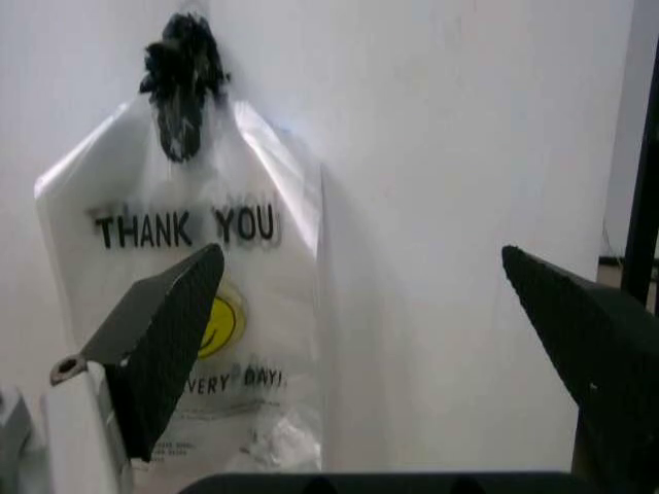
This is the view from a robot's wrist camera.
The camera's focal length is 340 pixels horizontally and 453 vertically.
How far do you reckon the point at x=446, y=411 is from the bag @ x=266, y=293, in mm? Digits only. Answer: 250
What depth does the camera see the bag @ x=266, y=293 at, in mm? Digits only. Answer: 361
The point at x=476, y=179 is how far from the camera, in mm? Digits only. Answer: 384
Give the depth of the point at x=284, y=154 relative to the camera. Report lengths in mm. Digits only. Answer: 363
